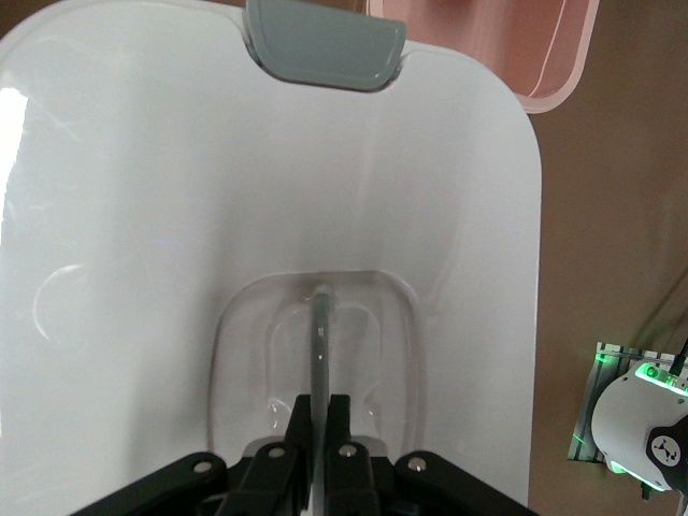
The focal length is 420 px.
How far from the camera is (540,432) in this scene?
63.7 centimetres

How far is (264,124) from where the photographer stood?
0.170 meters

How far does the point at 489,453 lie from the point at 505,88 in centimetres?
17.3

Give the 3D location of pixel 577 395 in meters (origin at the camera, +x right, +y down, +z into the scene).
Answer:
(0.361, 0.207, 0.647)

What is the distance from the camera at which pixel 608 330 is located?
0.647m

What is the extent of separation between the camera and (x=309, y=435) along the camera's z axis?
135mm

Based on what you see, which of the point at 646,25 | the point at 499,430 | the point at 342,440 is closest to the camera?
the point at 342,440

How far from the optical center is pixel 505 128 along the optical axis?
7.50 inches

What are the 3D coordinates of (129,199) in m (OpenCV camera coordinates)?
(-0.085, -0.025, 0.162)

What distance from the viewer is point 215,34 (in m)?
0.156

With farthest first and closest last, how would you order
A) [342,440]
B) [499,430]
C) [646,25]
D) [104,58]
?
[646,25]
[499,430]
[104,58]
[342,440]

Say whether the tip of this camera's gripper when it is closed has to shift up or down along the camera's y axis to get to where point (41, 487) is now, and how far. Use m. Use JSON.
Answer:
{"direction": "down", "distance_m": 0.020}

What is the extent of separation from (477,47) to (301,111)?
1.251 feet

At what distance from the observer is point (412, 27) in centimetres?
44.0

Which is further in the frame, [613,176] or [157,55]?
[613,176]

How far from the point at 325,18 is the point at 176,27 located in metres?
0.056

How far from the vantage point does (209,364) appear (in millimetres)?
178

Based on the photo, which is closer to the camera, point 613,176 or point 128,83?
point 128,83

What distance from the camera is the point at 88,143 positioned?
152 mm

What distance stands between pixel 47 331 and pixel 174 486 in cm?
9.2

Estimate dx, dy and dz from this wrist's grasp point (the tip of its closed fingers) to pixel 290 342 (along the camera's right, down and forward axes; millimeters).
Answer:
(-15, -27, 19)

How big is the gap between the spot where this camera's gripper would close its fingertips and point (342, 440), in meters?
0.041

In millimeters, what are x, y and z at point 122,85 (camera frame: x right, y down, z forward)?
(-82, -65, 151)

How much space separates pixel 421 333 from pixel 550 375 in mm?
527

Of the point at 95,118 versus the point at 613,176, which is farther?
the point at 613,176

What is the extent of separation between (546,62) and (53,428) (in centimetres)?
50.4

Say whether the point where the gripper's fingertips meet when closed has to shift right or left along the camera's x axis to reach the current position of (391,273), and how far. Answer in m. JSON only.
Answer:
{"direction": "right", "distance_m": 0.031}
